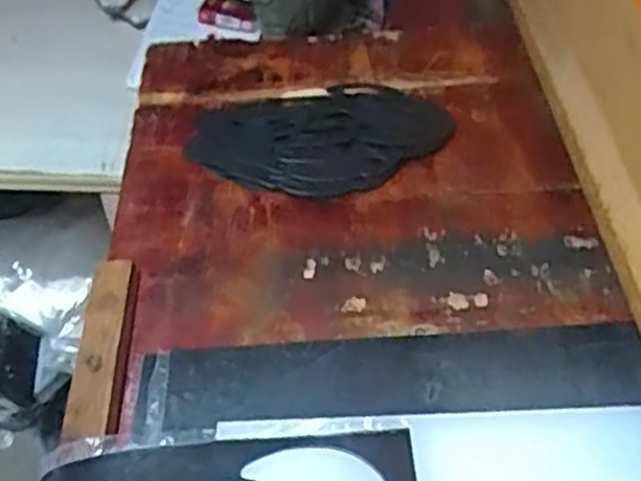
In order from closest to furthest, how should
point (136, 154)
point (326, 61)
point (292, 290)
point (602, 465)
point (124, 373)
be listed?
point (602, 465)
point (124, 373)
point (292, 290)
point (136, 154)
point (326, 61)

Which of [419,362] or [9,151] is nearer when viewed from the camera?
[419,362]

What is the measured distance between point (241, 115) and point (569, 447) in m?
0.49

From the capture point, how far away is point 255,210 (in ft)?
2.47

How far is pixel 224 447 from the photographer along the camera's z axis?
21.34 inches

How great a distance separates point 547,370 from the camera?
59.9 centimetres

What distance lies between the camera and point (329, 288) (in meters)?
0.69

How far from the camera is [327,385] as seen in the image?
1.982 feet

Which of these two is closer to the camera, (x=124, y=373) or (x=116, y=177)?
(x=124, y=373)

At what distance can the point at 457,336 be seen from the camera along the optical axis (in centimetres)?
63.6

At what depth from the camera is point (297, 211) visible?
74.8cm

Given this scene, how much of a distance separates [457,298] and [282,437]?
20.7 centimetres

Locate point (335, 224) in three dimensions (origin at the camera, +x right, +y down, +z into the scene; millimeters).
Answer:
(14, -15, 735)

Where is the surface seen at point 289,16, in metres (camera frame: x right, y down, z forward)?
(-0.045, -0.321, 1.138)

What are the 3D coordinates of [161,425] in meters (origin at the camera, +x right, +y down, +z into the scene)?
(-0.119, 0.138, 0.586)

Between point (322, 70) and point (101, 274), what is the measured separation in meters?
0.39

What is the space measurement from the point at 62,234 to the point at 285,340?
78.6 centimetres

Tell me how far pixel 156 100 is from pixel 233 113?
0.339ft

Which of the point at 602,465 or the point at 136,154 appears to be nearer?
the point at 602,465

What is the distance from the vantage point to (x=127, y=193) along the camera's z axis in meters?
0.78

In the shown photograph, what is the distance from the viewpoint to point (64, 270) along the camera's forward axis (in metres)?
1.30

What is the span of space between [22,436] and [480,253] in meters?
1.17

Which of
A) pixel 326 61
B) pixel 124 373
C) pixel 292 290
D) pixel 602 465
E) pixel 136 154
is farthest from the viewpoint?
pixel 326 61
